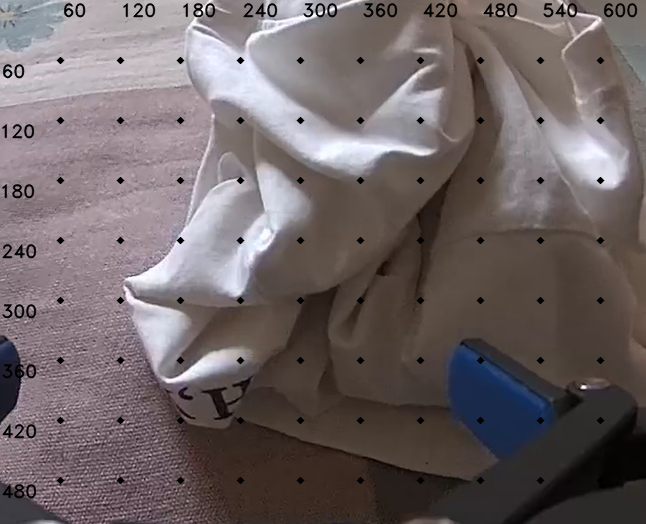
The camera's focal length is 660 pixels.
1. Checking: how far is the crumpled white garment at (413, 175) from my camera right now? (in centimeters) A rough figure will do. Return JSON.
{"value_cm": 19}
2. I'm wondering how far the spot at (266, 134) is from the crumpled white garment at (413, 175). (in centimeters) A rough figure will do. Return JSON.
{"value_cm": 5}
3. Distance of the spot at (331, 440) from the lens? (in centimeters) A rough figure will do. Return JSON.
{"value_cm": 23}
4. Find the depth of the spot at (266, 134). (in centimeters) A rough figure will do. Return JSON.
{"value_cm": 21}
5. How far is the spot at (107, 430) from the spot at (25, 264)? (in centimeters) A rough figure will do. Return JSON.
{"value_cm": 8}
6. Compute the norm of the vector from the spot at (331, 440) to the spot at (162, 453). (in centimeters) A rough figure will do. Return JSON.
{"value_cm": 6}
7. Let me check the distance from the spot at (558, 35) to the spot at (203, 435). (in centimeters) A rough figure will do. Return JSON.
{"value_cm": 18}
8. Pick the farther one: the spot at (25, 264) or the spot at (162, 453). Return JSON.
{"value": "spot at (25, 264)"}
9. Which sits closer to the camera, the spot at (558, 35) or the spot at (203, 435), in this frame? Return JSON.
{"value": "spot at (558, 35)"}
